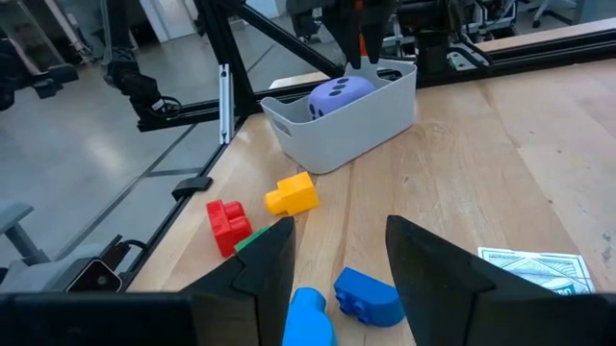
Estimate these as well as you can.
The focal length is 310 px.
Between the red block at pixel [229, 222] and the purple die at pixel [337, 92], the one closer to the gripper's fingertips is the red block.
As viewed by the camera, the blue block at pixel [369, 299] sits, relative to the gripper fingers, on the right.
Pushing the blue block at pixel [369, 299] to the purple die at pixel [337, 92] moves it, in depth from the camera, farther
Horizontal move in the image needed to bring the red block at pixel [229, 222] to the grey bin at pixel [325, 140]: right.
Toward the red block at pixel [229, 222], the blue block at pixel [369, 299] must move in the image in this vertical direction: up.
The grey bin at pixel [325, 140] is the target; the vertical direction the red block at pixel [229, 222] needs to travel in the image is up.
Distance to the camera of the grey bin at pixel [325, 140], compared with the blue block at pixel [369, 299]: farther.
